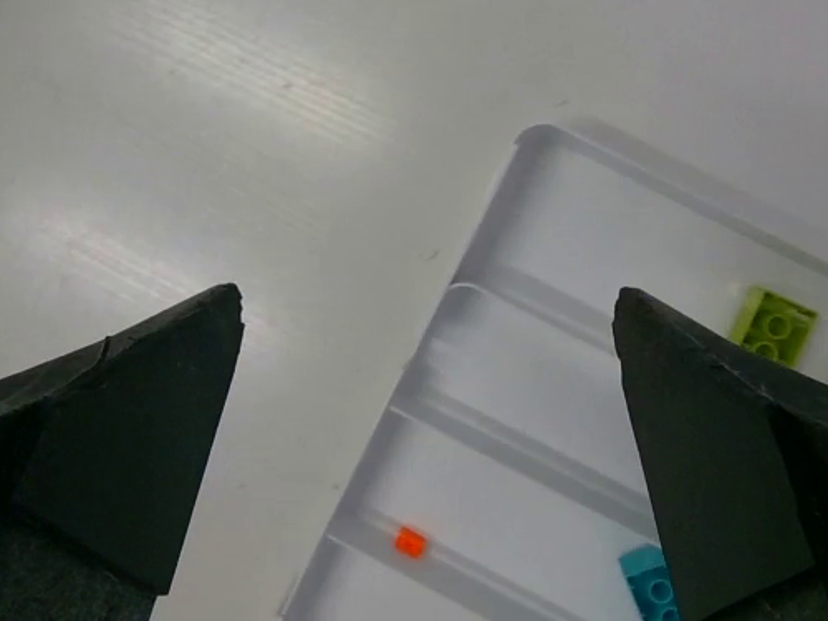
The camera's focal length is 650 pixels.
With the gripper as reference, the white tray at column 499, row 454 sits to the right.
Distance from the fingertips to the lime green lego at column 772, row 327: 27.1 cm.
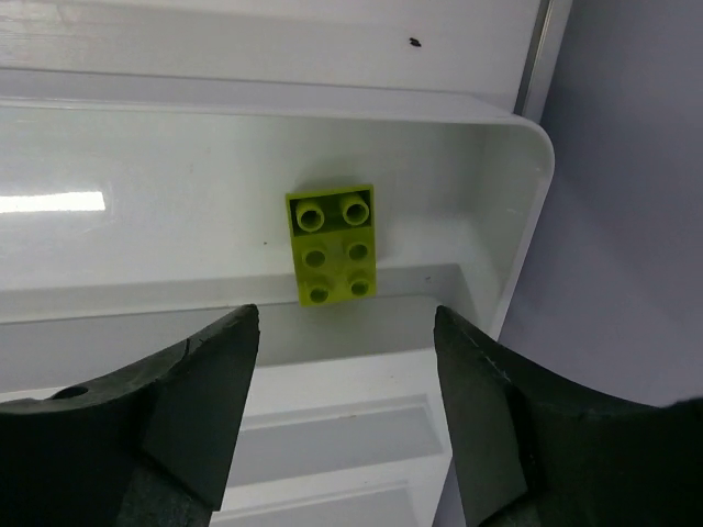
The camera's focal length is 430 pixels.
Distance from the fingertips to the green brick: 3.3 cm.
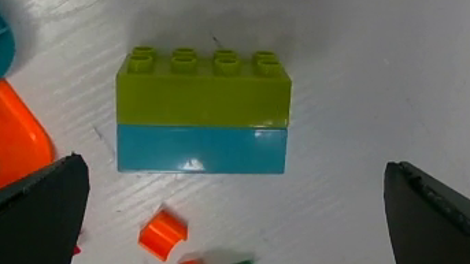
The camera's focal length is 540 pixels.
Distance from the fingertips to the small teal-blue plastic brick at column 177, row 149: 5.7 cm.
